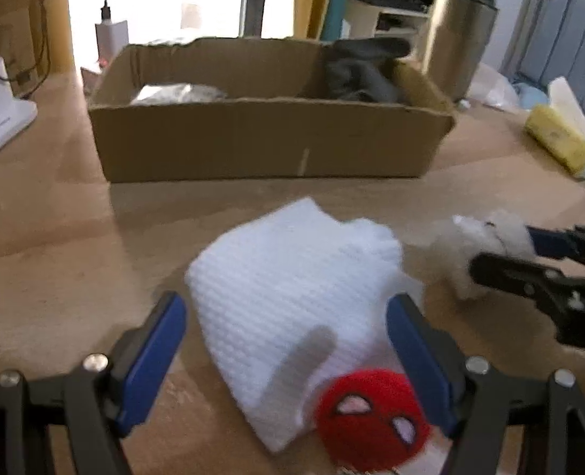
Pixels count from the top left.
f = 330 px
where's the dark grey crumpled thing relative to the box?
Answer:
It's in the brown box, at the right end.
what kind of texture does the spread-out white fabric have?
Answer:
a fine waffle-like weave
Pick the nearer of the white waffle-weave cloth at (291, 296) and the red plush keychain at (374, 413).
Answer:
The red plush keychain.
How far is the red plush keychain at (374, 413) from the white waffle-weave cloth at (291, 296) in centimeters?
Answer:
6.2 centimeters.
i need the depth for the spot at (168, 62)
Answer in centimeters.
Answer:
25.2 centimeters.
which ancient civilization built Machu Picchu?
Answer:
the Inca
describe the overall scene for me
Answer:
A gripper with blue-grey pads is over a wood-look tabletop with a white cloth spread out and a red item near the bottom. A low brown box with a few things in it sits behind the cloth. Another dark gripper on the right is by a crumpled white item, and assorted clutter fills the background.
